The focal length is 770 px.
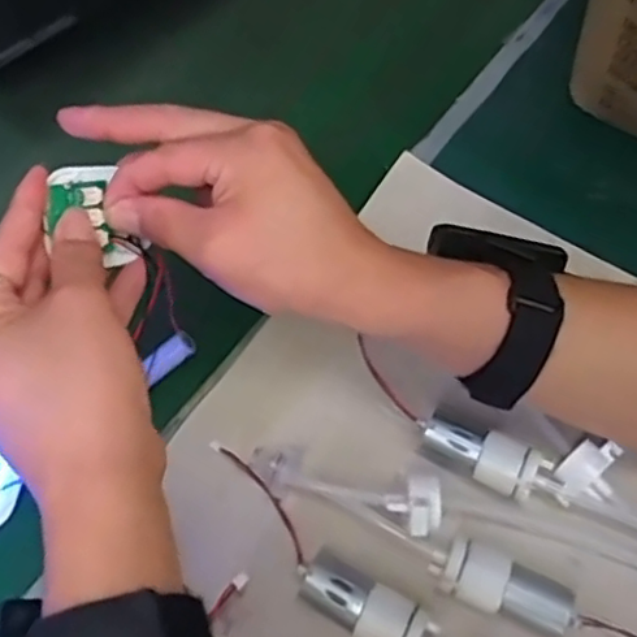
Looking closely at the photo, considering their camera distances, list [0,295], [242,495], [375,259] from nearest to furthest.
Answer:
[0,295], [375,259], [242,495]

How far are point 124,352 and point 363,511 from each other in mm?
165

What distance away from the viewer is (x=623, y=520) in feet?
1.355

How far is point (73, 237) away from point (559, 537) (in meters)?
0.280

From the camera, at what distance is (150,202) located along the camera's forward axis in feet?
1.156

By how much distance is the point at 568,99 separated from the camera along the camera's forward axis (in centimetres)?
57.0

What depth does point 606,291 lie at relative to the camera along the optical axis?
1.225 ft

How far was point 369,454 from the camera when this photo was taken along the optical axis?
449 millimetres

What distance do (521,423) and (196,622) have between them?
220 mm

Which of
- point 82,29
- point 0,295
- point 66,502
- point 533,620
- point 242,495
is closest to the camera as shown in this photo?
point 66,502

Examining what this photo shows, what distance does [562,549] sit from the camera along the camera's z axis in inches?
16.39

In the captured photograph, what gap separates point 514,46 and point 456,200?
183 millimetres

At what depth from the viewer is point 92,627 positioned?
253 millimetres

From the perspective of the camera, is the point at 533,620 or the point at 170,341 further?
the point at 170,341

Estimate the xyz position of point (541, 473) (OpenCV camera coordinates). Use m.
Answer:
(0.112, 0.074, 0.418)

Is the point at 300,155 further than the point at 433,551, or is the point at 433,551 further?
the point at 433,551

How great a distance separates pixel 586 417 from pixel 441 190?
189mm

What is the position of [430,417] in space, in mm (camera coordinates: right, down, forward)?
(60, 50, 436)

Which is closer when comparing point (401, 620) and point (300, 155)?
point (300, 155)

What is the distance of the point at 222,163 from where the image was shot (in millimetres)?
328

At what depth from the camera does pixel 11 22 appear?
0.591 m

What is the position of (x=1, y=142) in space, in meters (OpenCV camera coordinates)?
(-0.256, -0.142, 0.598)

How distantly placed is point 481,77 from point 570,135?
98mm
